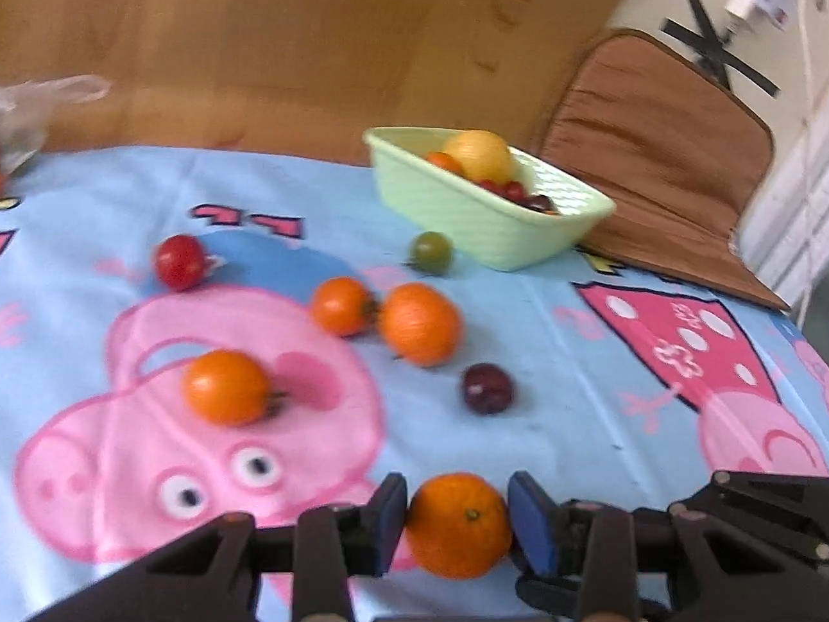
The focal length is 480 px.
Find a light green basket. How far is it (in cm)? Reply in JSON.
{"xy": [508, 237], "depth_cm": 30.1}
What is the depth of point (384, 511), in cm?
11.4
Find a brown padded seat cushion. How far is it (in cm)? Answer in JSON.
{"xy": [640, 124], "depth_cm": 47.4}
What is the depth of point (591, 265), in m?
0.395
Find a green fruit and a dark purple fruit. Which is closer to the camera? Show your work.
Green fruit: pixel (429, 251), depth ≈ 28.5 cm
Dark purple fruit: pixel (486, 388), depth ≈ 21.5 cm
Compare the depths: 21.5 < 28.5
Closer to the camera: dark purple fruit
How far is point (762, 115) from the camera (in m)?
0.510
